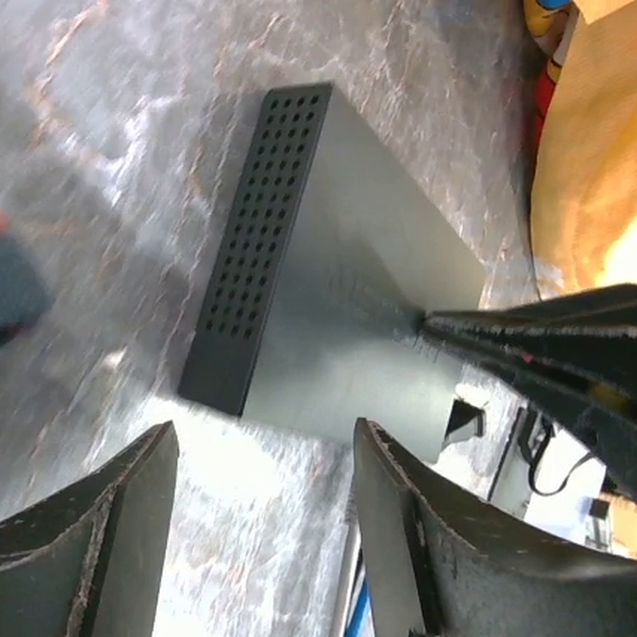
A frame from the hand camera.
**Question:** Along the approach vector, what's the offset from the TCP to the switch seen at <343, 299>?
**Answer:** Along the gripper's pointing direction, the switch seen at <343, 299> lies ahead of the fingertips by 54 millimetres.

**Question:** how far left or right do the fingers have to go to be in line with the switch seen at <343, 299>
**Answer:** Laterally, the switch seen at <343, 299> lies away from the gripper tips by 26 millimetres to the right.

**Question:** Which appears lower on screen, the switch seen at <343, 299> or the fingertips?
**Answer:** In the image, the fingertips appear lower than the switch seen at <343, 299>.

